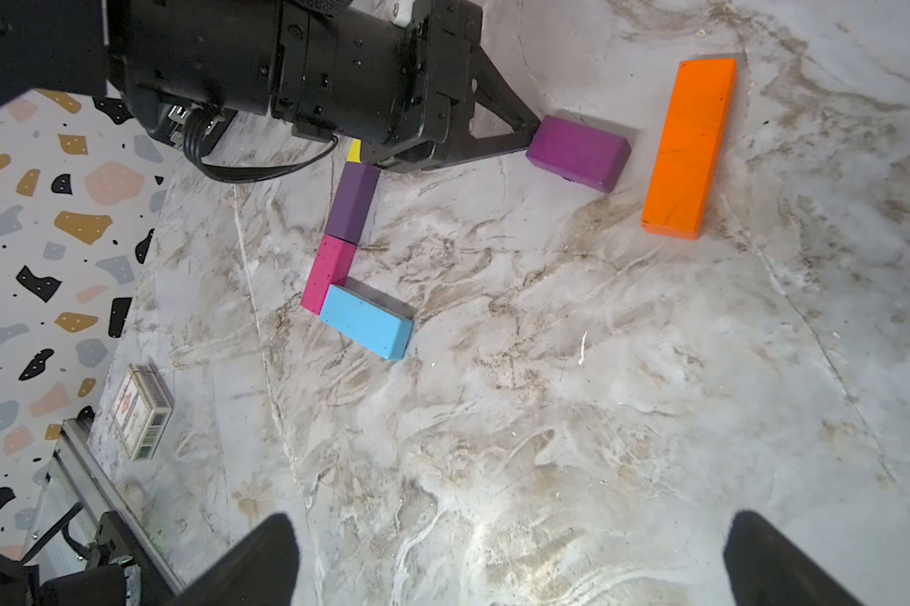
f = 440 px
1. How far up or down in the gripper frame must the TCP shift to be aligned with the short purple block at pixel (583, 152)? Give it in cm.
3.5 cm up
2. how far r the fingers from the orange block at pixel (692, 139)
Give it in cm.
20.4 cm
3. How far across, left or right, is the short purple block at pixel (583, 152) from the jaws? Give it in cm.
3.8 cm to the right
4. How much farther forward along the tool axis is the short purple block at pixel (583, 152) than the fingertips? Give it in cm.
20.4 cm
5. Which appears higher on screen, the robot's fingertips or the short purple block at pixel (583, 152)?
the short purple block at pixel (583, 152)
